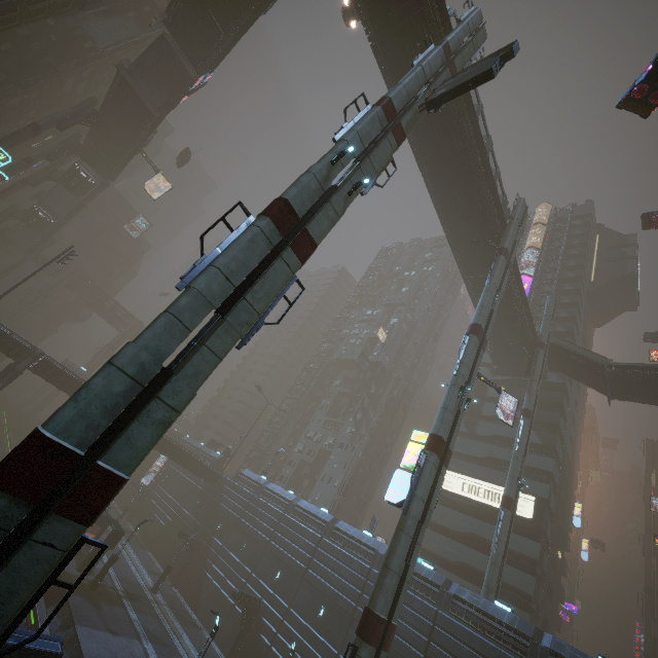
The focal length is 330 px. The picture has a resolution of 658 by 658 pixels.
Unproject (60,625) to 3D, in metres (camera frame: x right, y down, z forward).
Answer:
(-17.40, 19.20, 21.30)

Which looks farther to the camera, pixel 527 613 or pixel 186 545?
pixel 186 545

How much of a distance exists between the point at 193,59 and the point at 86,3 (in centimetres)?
1424

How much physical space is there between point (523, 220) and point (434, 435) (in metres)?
23.7

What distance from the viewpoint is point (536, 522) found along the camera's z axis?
3362 centimetres

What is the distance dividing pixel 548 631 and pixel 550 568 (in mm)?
6559

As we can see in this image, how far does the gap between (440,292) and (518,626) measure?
208 feet

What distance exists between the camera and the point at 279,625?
28609mm

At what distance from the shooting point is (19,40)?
38656 mm

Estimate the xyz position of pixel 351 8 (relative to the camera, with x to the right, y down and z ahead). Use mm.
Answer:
(1930, -27956, 28719)

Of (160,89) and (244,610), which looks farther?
(160,89)

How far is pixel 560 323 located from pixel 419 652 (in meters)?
45.8

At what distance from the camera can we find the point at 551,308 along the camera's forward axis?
40156mm

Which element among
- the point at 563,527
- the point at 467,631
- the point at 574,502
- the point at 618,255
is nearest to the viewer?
the point at 467,631

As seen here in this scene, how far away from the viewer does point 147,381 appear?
801cm

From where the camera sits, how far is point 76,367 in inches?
2459

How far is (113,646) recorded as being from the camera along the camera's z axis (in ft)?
70.6

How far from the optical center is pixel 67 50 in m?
41.8

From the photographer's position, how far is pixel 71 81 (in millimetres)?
51125

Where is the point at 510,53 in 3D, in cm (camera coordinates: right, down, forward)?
(841, -1275, 1525)

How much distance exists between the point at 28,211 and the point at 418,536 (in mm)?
79274

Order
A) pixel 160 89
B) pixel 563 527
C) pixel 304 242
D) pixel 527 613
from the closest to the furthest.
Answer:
1. pixel 304 242
2. pixel 527 613
3. pixel 160 89
4. pixel 563 527

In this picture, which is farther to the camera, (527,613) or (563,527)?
(563,527)
